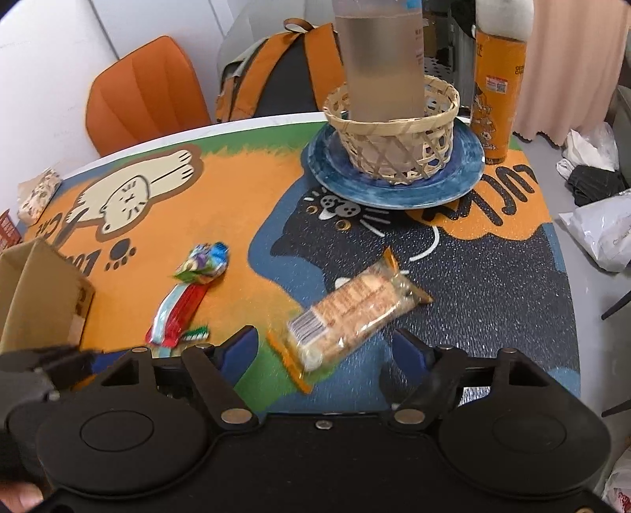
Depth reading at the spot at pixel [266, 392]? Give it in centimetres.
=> 18.3 cm
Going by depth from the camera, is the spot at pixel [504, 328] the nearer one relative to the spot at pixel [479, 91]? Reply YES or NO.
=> YES
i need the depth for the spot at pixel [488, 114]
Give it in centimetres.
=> 21.3 cm
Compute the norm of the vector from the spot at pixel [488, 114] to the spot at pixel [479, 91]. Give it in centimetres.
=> 2.3 cm
